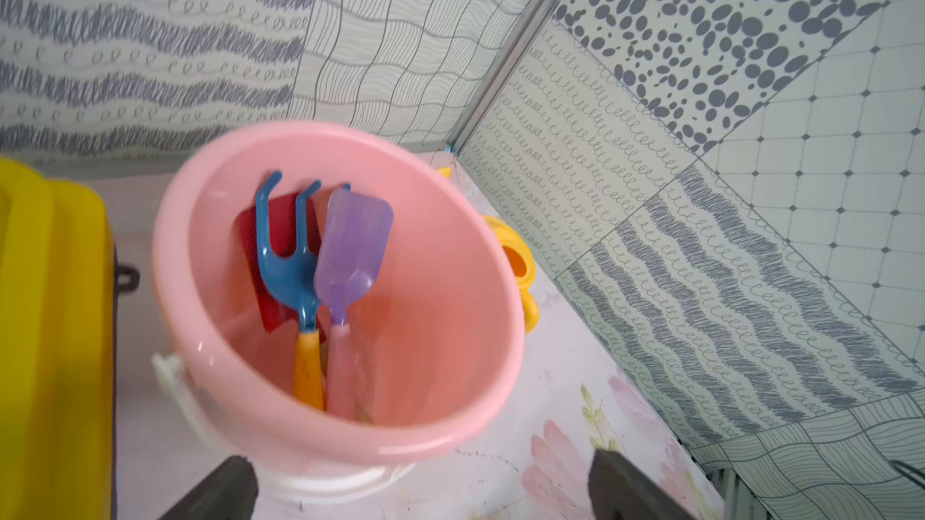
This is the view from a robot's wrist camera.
As seen in the photo, from the gripper the pink bucket at (361, 441) is off to the left.
The position of the pink bucket at (361, 441), relative to the purple scoop at (354, 237) in the camera's left/right, up/down and forward/back directions, is 1 inch to the right, 4 inches down and 5 inches back.
To be in the horizontal centre of the wrist-camera image, the red spade at (277, 221) would need to be nudged to the right.
For the blue fork at (289, 265) to line up with the gripper, a person would need to move it in this view to the right.
Pushing the pink bucket at (361, 441) to the red spade at (277, 221) moves it, in depth from the camera, farther
Relative to the pink bucket at (361, 441), the blue fork at (289, 265) in camera depth is farther.
